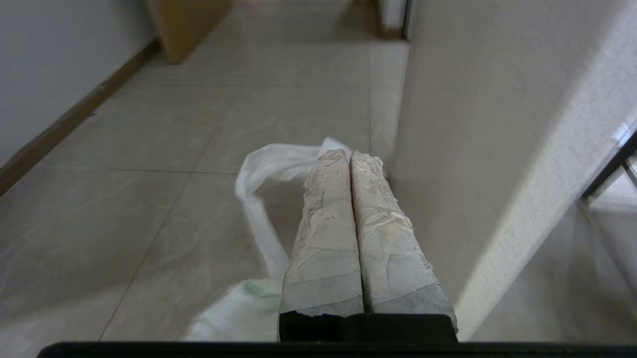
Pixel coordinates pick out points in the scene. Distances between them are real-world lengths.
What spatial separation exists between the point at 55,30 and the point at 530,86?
1.624 metres

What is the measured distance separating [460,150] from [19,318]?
1.014 meters

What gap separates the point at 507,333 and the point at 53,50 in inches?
68.44

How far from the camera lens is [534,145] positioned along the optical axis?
0.212 meters

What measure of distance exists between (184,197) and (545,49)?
1007 millimetres

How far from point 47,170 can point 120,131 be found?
0.282 meters

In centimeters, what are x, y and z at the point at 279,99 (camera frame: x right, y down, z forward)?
(-16.8, -36.3, 143.0)

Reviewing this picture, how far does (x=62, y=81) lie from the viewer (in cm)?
127.7

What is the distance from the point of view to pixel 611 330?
69.2 centimetres

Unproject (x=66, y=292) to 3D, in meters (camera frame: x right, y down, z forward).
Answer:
(-0.626, 0.277, 0.803)

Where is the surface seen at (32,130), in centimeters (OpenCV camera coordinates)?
(-103.3, -18.6, 116.4)

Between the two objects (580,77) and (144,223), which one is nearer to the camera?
(580,77)

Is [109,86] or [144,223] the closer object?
[144,223]

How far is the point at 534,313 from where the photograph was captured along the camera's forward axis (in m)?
0.722

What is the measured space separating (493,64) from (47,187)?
1.339m

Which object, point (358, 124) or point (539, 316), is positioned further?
point (358, 124)

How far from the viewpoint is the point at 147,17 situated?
1774 millimetres

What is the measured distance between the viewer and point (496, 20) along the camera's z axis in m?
0.273

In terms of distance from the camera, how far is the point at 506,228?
265 mm

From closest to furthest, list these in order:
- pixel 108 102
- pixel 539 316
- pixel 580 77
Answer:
pixel 580 77, pixel 539 316, pixel 108 102

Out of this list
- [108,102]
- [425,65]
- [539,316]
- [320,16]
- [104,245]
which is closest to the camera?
[425,65]

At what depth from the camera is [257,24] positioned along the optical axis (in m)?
2.153

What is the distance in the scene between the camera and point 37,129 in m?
1.185
